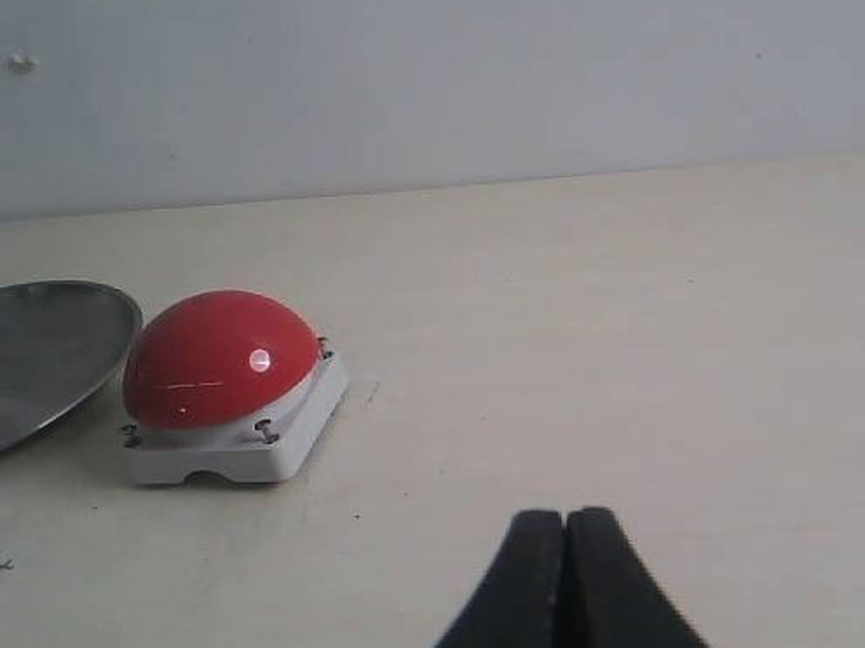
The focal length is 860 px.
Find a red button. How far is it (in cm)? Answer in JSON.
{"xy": [218, 359], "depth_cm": 39.0}
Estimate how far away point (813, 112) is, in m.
0.63
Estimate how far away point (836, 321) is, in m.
0.47
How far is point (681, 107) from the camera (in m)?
0.63
